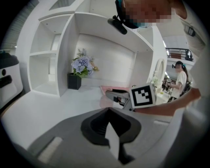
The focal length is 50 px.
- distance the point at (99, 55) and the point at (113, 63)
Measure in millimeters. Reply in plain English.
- Roughly 216 mm.
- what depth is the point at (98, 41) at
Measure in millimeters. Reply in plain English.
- About 471 mm from the camera.
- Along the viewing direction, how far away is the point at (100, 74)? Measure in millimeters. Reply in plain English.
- About 642 mm from the camera.
